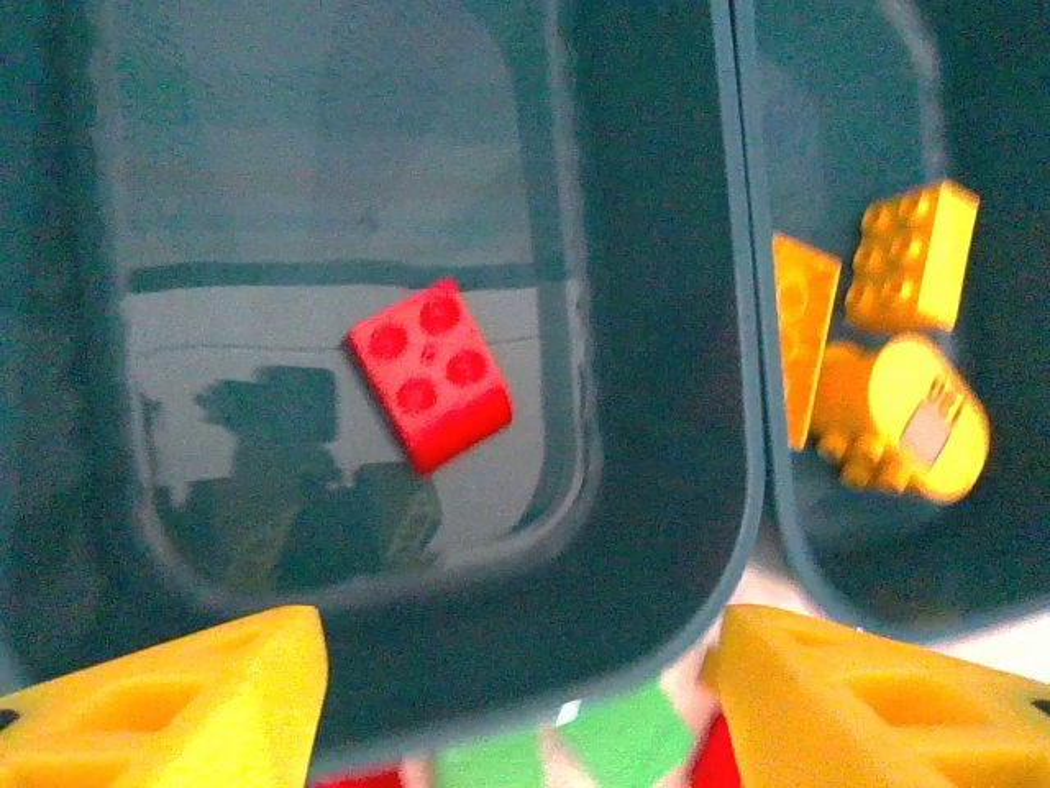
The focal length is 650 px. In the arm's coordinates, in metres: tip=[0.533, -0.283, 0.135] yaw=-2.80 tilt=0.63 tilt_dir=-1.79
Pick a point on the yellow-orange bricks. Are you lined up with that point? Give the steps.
Yellow-orange bricks: pixel (911, 255)
Spot straight below the gripper: (391, 540)
Gap right in the image ≈ 0.178 m
Gap up in the image ≈ 0.093 m
Image right, in the arm's axes = (cos(yaw), sin(yaw)) = (cos(-2.80), sin(-2.80)) = (-0.942, -0.335)
Image up, in the arm's axes = (-sin(yaw), cos(yaw)) = (0.335, -0.942)
Move = gap right · image right + gap up · image up = 0.178 · (-0.942, -0.335) + 0.093 · (0.335, -0.942) = (-0.137, -0.147) m
Target = tip + move = (0.533, -0.283) + (-0.137, -0.147) = (0.396, -0.430) m
Distance to move = √((-0.137)² + (-0.147)²) = 0.201 m
Lined up (within 0.02 m)? 0.201 ≥ 0.02, so no
